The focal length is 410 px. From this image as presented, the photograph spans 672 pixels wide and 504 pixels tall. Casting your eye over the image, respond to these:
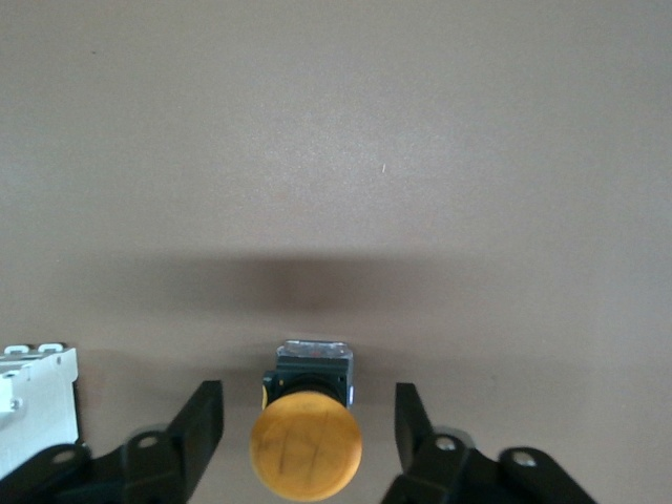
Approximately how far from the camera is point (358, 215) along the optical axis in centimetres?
20.7

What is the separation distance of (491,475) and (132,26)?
23.9 cm

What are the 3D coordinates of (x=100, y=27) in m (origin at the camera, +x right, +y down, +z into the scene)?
(-0.117, -0.111, 0.198)

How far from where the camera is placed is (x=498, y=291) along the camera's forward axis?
212 mm

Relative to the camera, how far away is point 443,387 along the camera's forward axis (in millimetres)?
216

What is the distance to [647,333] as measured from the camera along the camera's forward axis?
215mm

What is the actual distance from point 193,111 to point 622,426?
0.281 m

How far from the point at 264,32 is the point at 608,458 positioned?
0.950ft

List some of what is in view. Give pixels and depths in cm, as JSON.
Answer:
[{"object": "yellow button", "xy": [307, 439], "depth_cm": 13.5}]

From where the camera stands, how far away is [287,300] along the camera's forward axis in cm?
21.0

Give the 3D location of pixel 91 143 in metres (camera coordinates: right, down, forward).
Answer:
(-0.124, -0.055, 0.202)

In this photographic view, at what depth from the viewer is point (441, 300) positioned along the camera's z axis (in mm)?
212

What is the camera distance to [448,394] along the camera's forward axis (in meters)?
0.216

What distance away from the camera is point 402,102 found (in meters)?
0.203

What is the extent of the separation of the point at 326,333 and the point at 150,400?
0.099 meters
